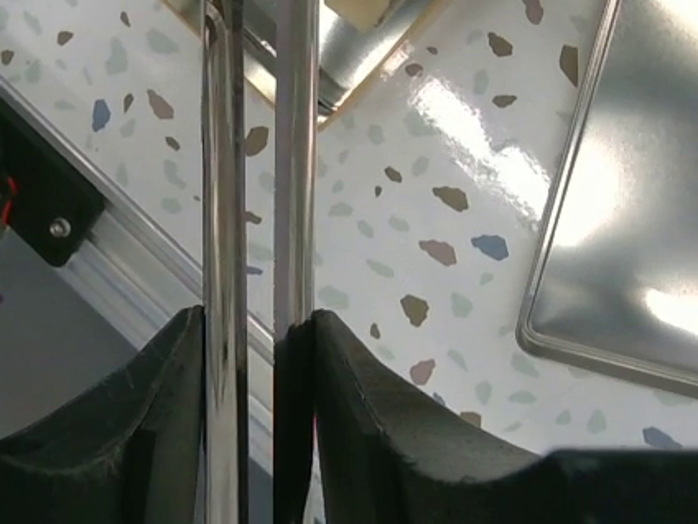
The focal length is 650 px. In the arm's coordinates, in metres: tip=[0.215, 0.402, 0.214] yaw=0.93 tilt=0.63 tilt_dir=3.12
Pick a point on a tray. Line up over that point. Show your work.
Tray: at (652, 290)
Spot straight below the gripper: (258, 322)
Offset right in the image ≈ 0.114 m
Offset up in the image ≈ -0.061 m (measured parallel to the ground, though from here the point appears above the landing spot)
Image right, in the arm's axes = (cos(yaw), sin(yaw)) = (cos(0.93), sin(0.93)) = (0.598, 0.802)
Image up, in the arm's axes = (-sin(yaw), cos(yaw)) = (-0.802, 0.598)
Move = offset right × image right + offset up × image up = 0.114 × (0.598, 0.802) + (-0.061) × (-0.802, 0.598) = (0.117, 0.055) m
Goal = tip + move = (0.215, 0.402) + (0.117, 0.055) = (0.332, 0.457) m
Length of the move = √(0.117² + 0.055²) = 0.129 m
Lined up before the move (within 0.02 m)? 0.129 ≥ 0.02, so no
